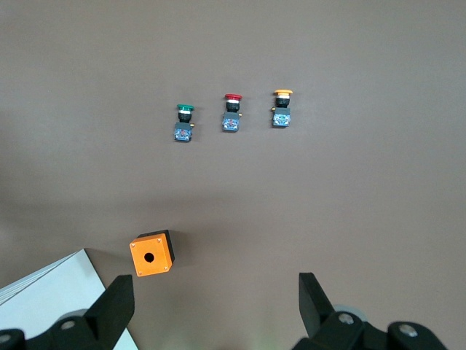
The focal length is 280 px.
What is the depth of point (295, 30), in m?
0.612
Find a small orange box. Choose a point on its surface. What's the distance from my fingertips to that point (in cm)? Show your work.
Where the fingertips would meet: pixel (216, 278), depth ≈ 16.4 cm
Small orange box: pixel (153, 254), depth ≈ 61.2 cm
Forward = object depth − fingertip depth = 61.2 − 16.4 = 44.8 cm
Right of the fingertips ≈ -16.6 cm
Down from the fingertips ≈ 11.1 cm
Straight-line distance = √(forward² + right² + down²) = √(44.8² + (-16.6)² + 11.1²) = 49.0 cm
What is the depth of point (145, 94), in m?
0.633
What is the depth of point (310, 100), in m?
0.629
